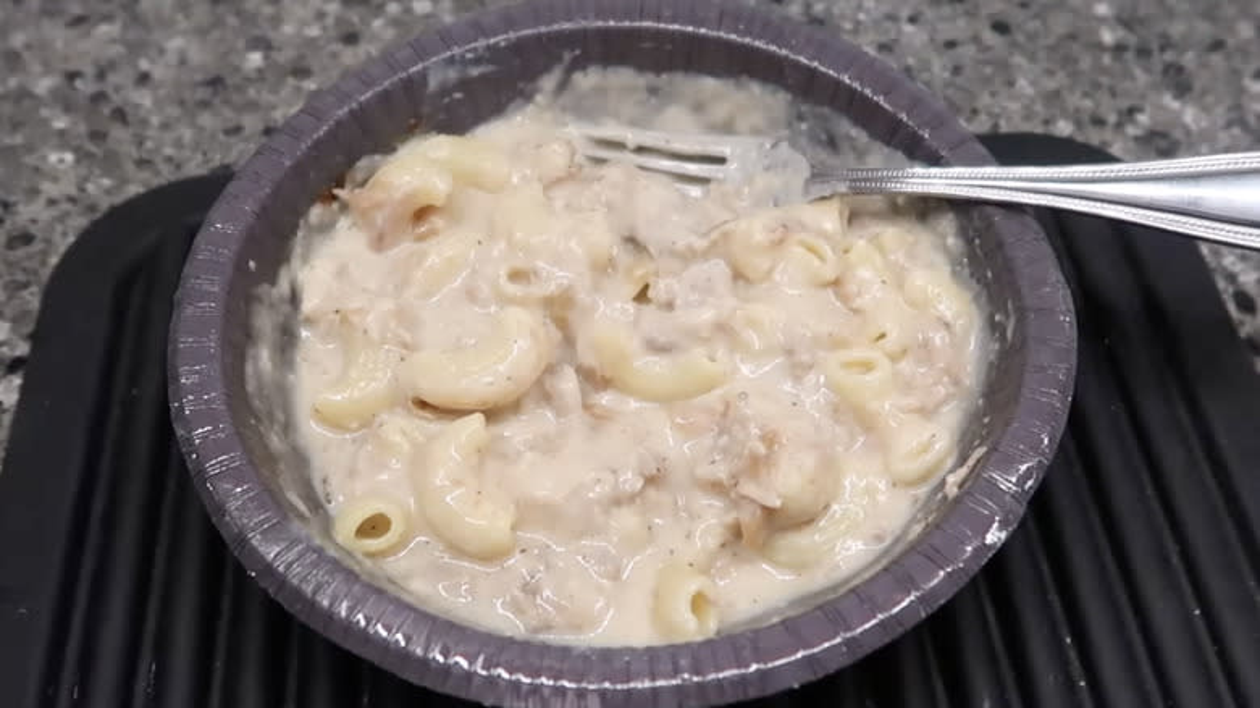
Which one's nearer, the surface at (x=36, y=8) or the surface at (x=658, y=296)?
the surface at (x=658, y=296)

Checking: how far is the fork tine at (x=659, y=141) from my camera right now?
39.9 cm

In this picture, how far from the camera is the surface at (x=755, y=246)?
37.2 cm

